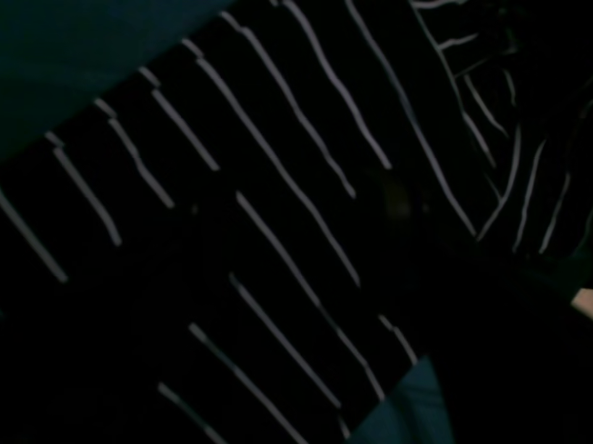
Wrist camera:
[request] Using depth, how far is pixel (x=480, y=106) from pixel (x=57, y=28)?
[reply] Close to 265 mm.
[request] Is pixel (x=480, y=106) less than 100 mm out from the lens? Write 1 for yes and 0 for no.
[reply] 0
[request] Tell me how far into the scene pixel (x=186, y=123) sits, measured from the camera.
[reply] Looks like 183 mm.
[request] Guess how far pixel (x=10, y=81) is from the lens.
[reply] The camera is 160 mm from pixel (x=10, y=81).
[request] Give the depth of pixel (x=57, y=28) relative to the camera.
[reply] It's roughly 167 mm from the lens.
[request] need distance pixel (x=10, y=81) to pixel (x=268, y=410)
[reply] Roughly 209 mm in a straight line.
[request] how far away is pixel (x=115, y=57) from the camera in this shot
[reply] Pixel (x=115, y=57) sits about 174 mm away.
